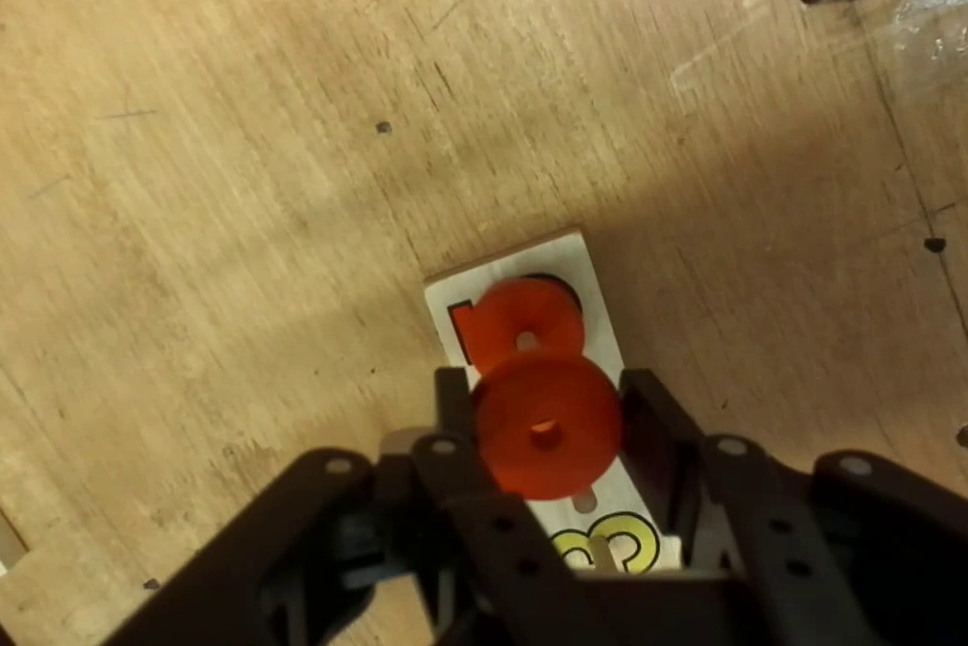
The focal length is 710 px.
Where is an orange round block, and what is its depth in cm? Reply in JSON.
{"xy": [546, 399], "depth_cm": 16.5}
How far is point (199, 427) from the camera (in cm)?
25.9
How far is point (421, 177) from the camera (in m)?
0.230
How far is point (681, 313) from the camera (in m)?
0.236
